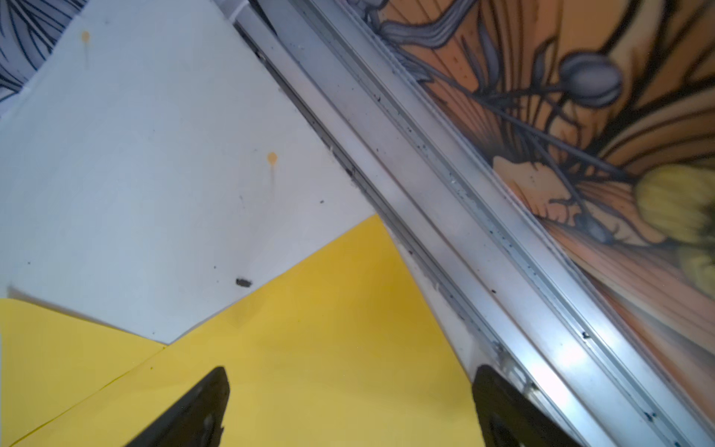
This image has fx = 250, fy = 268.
camera range to the point at (x=472, y=376):
11 centimeters
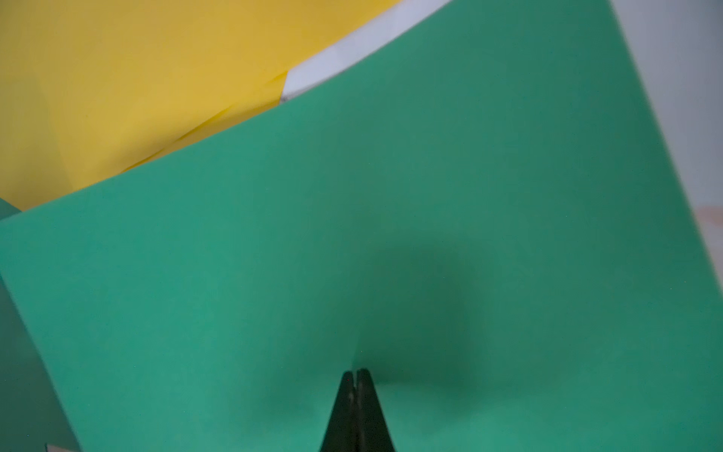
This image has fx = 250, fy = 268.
camera range to the point at (x=544, y=338):
9 centimeters
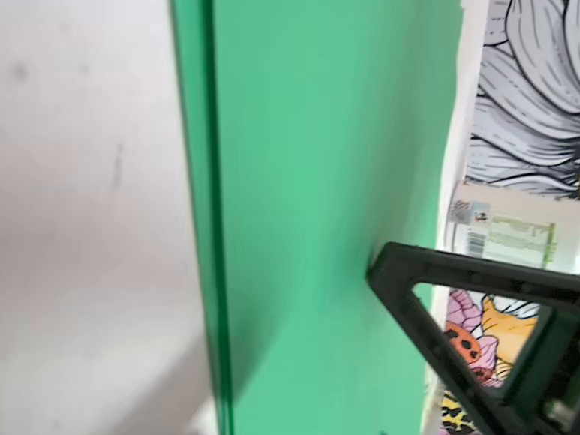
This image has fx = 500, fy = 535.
camera range to the point at (x=109, y=217):
7 centimeters
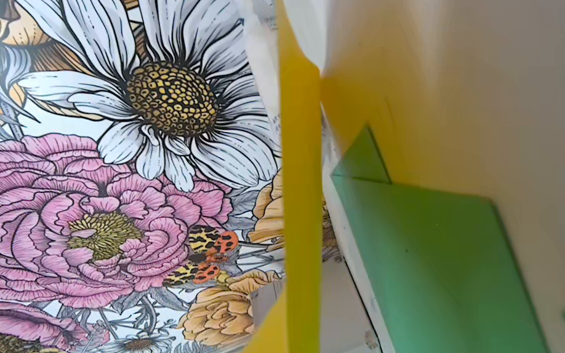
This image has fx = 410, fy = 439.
camera range to the point at (x=65, y=62):
37 centimeters
